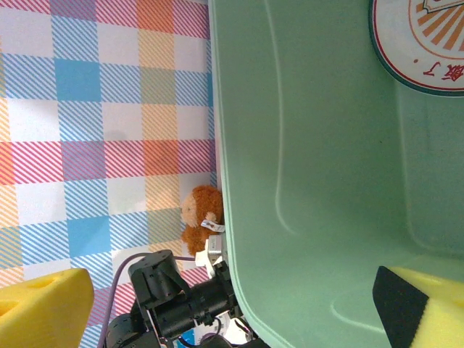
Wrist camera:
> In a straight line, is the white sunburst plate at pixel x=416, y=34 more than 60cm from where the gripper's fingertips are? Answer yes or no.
No.
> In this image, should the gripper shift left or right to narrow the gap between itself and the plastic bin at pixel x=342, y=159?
Right.
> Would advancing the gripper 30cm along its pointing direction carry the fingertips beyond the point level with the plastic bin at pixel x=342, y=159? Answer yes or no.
Yes.
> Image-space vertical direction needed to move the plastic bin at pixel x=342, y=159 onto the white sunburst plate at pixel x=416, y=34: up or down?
Up.
